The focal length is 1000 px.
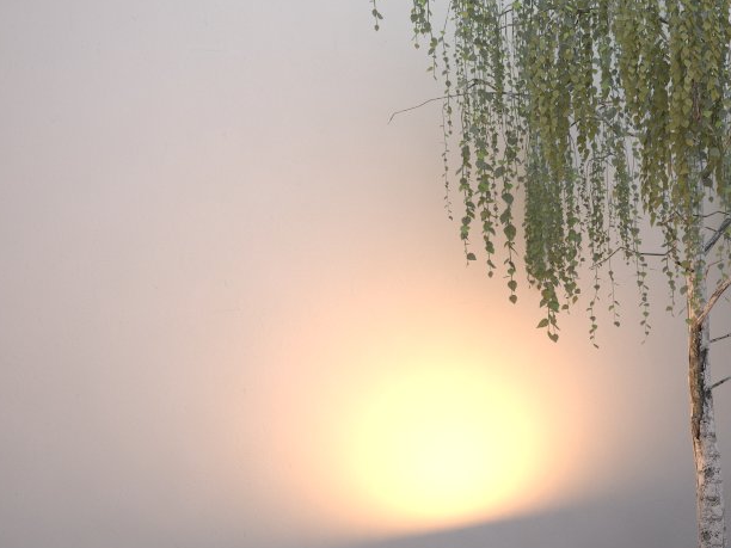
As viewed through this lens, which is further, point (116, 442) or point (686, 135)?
point (116, 442)

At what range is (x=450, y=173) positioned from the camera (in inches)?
160

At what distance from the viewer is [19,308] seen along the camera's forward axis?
3782 mm

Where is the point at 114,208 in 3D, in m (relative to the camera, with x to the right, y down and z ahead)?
(-0.77, -0.19, 3.86)

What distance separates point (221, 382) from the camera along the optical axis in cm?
385

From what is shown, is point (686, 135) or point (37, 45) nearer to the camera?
point (686, 135)

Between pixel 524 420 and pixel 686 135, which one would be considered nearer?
pixel 686 135

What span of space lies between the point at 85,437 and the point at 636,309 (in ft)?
6.54

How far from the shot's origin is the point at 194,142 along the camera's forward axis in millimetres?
3915

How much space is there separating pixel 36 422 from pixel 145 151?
937mm

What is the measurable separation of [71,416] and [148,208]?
2.35 feet

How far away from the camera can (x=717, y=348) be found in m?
4.18

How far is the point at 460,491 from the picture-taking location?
3944 mm

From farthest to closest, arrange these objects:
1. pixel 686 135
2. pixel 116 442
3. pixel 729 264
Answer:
pixel 729 264 → pixel 116 442 → pixel 686 135

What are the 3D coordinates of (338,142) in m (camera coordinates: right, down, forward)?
(-0.09, -0.47, 3.99)

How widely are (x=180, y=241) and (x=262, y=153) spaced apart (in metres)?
0.41

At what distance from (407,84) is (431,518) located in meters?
1.63

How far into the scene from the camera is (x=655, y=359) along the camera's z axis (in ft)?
13.5

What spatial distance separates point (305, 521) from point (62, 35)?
69.3 inches

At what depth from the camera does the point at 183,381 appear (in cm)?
383

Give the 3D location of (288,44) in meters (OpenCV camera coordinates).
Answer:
(-0.25, -0.79, 4.00)

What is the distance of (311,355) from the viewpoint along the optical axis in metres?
3.91

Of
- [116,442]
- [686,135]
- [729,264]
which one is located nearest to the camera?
[686,135]
